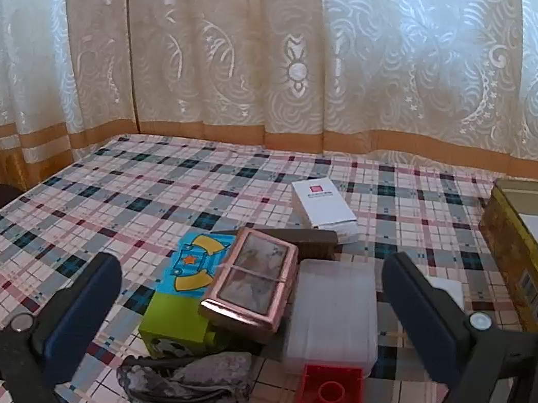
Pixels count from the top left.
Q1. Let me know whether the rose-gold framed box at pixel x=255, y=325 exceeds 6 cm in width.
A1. No.

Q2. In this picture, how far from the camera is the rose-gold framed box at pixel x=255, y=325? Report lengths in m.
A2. 0.148 m.

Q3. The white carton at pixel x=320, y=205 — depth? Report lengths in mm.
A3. 273 mm.

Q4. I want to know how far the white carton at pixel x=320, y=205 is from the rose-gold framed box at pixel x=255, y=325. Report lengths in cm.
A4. 14.7 cm.

